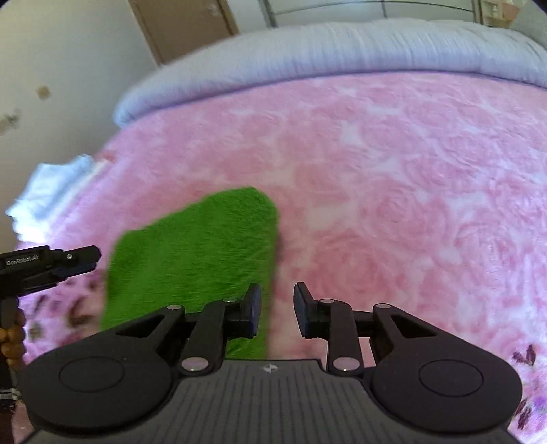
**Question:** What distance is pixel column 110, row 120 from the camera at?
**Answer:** approx. 1611 mm

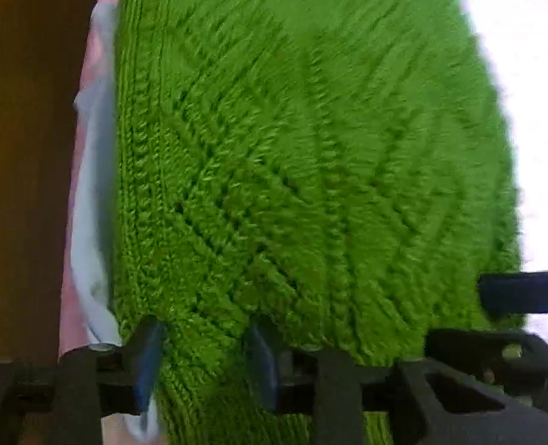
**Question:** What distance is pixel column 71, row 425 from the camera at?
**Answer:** approx. 67 mm

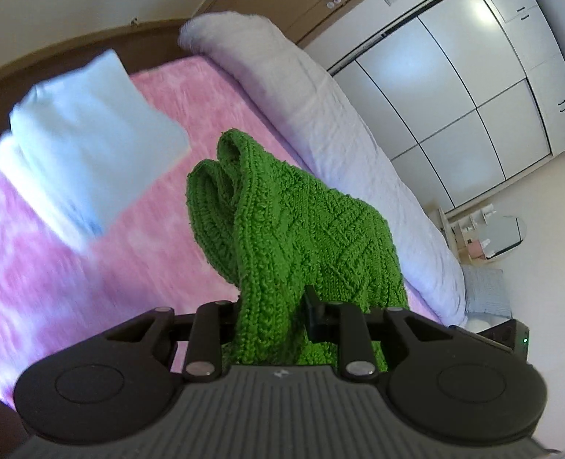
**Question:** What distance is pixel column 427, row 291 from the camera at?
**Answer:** approx. 1132 mm

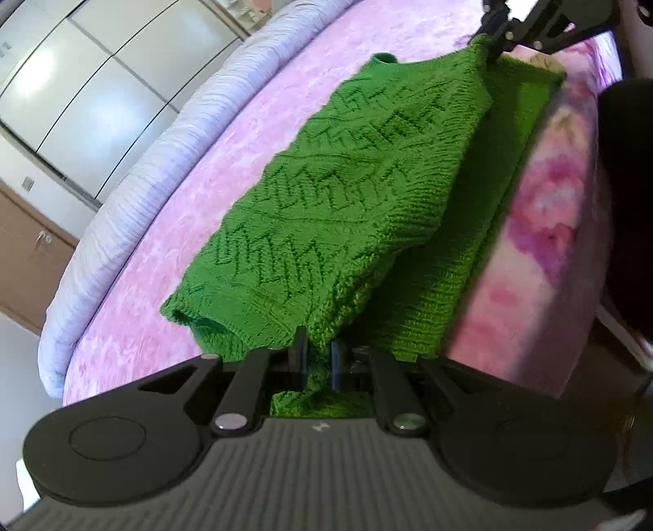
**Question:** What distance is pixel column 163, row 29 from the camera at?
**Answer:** approx. 1485 mm

